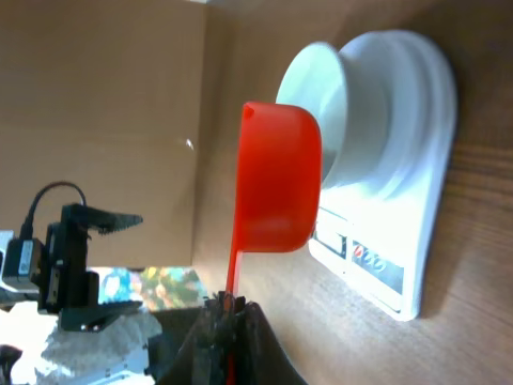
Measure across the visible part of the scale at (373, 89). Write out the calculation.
True span ≈ 22.1 cm
Edges: (335, 273), (381, 32)
Span in the image = √((381 - 335)² + (273 - 32)²) = 245 px
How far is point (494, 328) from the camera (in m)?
0.215
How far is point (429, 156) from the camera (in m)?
0.238
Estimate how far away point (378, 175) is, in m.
0.262
